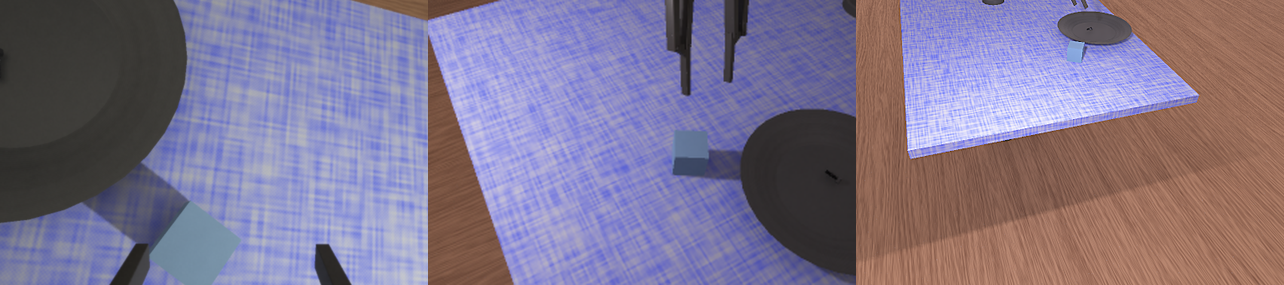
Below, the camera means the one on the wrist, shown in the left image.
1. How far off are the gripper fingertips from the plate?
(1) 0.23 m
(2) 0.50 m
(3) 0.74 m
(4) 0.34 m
1
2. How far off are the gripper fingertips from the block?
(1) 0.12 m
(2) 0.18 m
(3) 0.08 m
1
